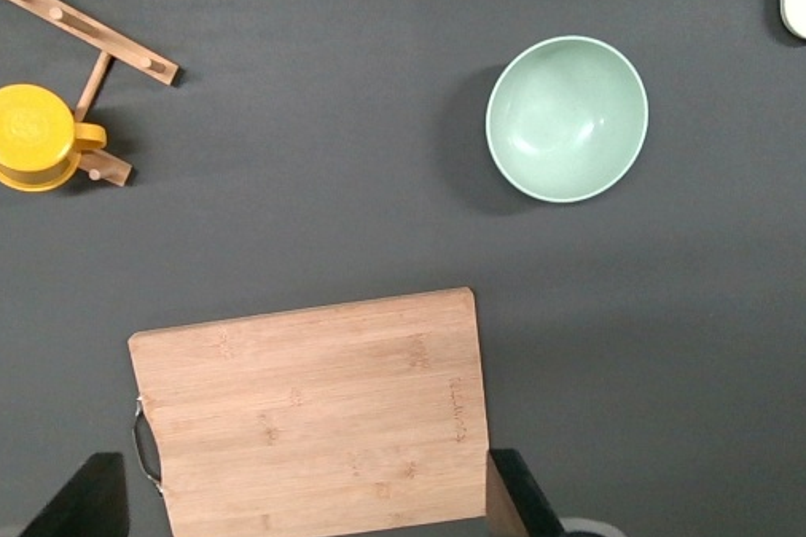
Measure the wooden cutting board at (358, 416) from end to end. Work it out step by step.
True size: about 32.5 cm
Endpoints: (158, 443), (483, 400)
Size in the image = sqrt((483 - 158)^2 + (443 - 400)^2) = 328 px
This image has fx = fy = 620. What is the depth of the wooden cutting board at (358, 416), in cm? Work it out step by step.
Depth = focal length * true size / size in the image = 620 * 32.5 / 328 = 61.4 cm
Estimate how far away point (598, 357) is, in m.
0.61
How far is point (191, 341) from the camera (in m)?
0.59
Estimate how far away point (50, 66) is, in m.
0.55
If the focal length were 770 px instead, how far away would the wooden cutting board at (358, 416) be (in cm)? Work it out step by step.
Depth = focal length * true size / size in the image = 770 * 32.5 / 328 = 76.3 cm
